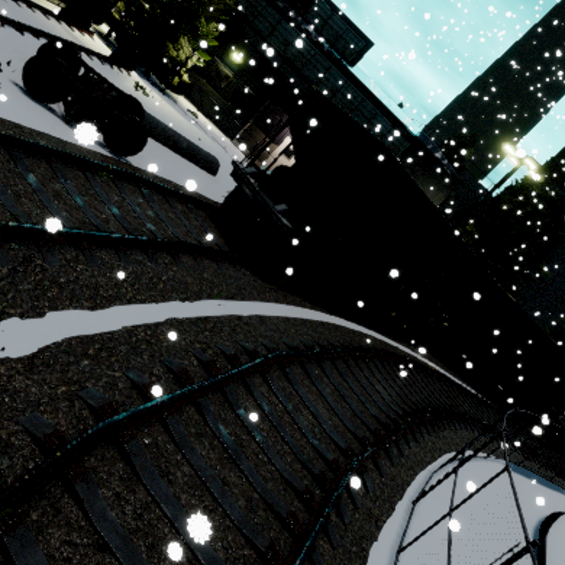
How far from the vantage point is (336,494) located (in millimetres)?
6388

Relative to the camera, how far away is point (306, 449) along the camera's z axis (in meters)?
7.25

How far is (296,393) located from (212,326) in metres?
1.90

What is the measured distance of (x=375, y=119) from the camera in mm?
26993

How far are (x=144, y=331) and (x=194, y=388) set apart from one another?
4.17 feet

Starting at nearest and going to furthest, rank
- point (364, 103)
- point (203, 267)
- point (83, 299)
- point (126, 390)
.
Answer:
point (126, 390) < point (83, 299) < point (203, 267) < point (364, 103)

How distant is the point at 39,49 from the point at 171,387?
31.7 feet

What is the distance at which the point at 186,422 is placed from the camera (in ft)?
18.4

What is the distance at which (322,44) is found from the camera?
25368 mm

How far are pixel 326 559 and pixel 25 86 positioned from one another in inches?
399

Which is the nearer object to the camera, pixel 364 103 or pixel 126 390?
pixel 126 390

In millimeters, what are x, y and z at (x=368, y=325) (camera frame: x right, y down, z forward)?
(3125, 1464, 17225)

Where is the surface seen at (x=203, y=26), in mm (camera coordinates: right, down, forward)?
(-4198, -13616, 23154)

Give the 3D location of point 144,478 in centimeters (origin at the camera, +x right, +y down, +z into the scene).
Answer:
(-129, 179, 452)

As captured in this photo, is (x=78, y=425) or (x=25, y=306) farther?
(x=25, y=306)

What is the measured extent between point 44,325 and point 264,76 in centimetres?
2466

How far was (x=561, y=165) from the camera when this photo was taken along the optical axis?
37326 mm

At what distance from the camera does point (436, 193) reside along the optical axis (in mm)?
28245

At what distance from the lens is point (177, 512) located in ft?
15.0

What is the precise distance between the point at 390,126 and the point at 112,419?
26.4 m

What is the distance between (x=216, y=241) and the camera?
36.5ft

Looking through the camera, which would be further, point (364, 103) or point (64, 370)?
point (364, 103)

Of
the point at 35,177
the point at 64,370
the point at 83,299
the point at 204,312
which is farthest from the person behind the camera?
the point at 204,312
